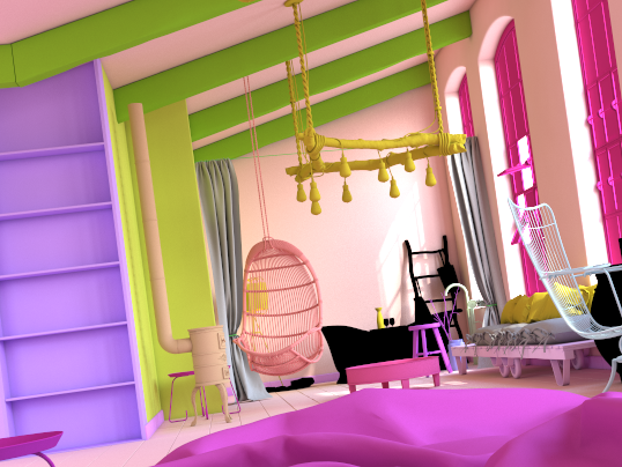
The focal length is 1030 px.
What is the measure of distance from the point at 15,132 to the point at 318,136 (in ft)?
8.02

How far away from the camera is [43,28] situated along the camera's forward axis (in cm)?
737

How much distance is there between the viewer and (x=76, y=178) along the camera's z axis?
8.36 metres

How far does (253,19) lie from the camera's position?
9067 millimetres

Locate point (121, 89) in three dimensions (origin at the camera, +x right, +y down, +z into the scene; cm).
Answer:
(-170, -129, 947)

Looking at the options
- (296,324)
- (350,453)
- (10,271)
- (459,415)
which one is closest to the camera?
(350,453)

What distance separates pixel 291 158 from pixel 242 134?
740 millimetres

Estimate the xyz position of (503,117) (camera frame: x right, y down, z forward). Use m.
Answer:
(2.21, -1.33, 11.76)

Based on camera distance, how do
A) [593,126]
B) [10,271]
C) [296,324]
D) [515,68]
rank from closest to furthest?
[10,271] < [593,126] < [515,68] < [296,324]

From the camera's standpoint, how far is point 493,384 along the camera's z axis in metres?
8.79

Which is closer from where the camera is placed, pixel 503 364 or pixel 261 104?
pixel 503 364

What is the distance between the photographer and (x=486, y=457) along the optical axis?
150cm

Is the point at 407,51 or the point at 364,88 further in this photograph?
the point at 364,88

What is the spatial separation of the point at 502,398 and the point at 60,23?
19.7 feet

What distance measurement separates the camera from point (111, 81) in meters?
9.21

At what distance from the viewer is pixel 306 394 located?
36.7ft

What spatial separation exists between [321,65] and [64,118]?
4.05 m

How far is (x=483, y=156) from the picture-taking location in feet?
39.5

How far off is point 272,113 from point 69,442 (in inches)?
245

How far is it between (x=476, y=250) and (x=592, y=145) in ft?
9.83

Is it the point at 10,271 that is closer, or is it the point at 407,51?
the point at 10,271

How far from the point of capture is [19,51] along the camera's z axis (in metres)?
7.40

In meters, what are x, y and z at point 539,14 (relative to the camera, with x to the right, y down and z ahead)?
(2.13, -2.04, 9.60)
